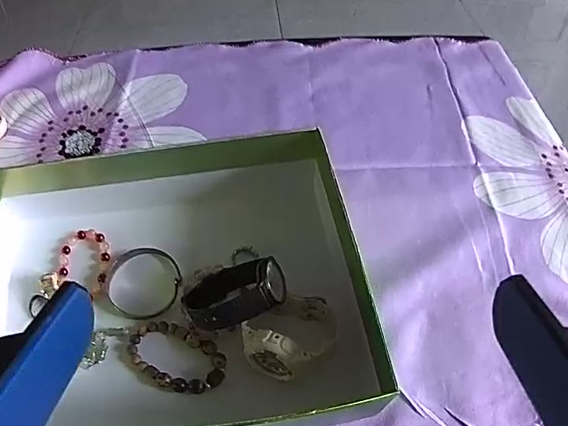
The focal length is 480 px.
What does the black watch measure across? [metres] Use a full sentence.
=> The black watch is roughly 0.070 m across.
The green-rimmed white box vs the black watch, which is nearer the lens? Use a full sentence.
=> Between the black watch and the green-rimmed white box, the nearer to the camera turns out to be the black watch.
How far off is the green-rimmed white box at [266, 192] from the black watch at [240, 305]? [metres] Use a full sentence.
=> Measured point to point, the black watch at [240, 305] and the green-rimmed white box at [266, 192] are 0.127 m apart.
